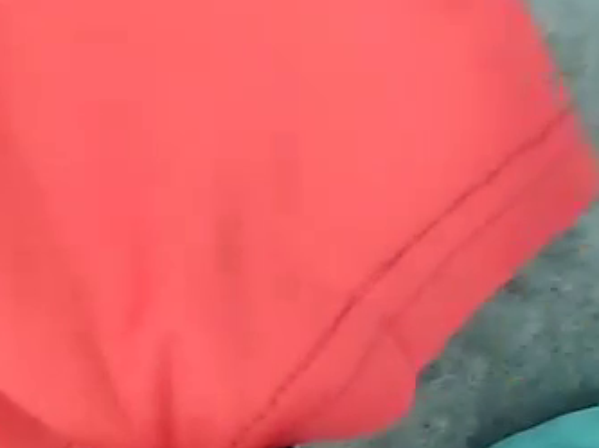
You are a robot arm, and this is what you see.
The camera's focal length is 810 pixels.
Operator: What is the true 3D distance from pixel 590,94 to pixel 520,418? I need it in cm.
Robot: 8.2 cm
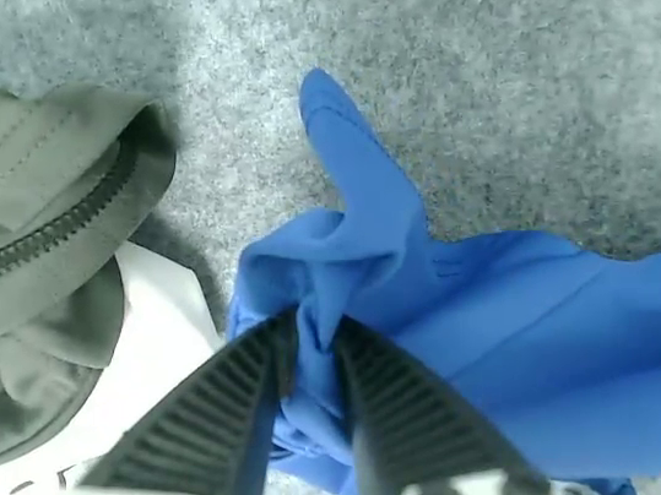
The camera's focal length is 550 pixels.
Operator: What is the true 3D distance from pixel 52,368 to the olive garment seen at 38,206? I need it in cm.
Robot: 4.7 cm
